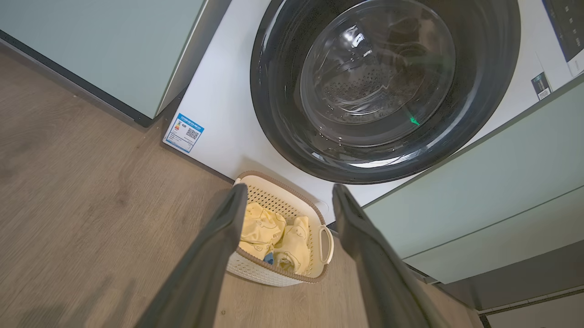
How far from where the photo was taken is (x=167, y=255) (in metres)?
0.48

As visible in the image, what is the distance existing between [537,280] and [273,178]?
146.5 cm

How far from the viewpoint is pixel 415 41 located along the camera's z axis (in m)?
0.41

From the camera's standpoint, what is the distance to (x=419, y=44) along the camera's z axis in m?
0.42

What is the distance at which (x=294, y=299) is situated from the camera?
614 millimetres

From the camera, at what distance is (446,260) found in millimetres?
960

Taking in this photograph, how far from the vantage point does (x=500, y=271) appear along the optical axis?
1.02 meters

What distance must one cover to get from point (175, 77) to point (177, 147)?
207mm

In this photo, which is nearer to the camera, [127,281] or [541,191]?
[127,281]

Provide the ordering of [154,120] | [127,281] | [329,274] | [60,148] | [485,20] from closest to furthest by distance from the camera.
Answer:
[485,20] → [127,281] → [60,148] → [154,120] → [329,274]

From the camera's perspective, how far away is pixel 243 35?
1.365 feet

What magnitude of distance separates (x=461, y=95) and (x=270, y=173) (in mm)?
484

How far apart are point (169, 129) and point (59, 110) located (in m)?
0.25

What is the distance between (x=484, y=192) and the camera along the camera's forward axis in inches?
25.97

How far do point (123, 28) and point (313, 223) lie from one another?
25.03 inches

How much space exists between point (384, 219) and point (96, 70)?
0.90 metres

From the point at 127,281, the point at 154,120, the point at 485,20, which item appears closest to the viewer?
the point at 485,20

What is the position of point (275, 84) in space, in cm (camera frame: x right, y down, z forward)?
(-3.2, -14.7, 45.1)

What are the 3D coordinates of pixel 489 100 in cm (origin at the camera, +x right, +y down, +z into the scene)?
(37.9, -10.9, 41.8)

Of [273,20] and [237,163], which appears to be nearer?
[273,20]

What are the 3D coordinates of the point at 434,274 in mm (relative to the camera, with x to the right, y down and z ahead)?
(688, 568, 1064)

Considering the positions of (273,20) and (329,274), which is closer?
(273,20)

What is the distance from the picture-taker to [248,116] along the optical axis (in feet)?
1.74
